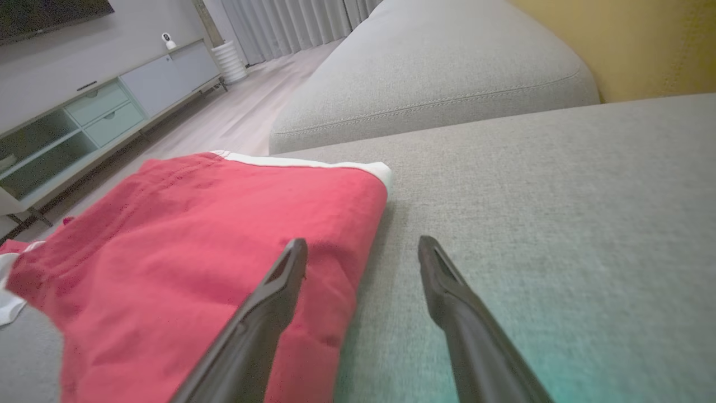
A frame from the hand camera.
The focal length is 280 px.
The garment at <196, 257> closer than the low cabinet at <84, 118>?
yes
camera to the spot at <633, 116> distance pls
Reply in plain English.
7.6 inches.
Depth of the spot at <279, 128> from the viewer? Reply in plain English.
I'd say 20.3 inches.
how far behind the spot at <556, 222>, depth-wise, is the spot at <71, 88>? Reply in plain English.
66.3 inches.
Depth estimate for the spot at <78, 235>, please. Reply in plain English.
That's 5.2 inches.
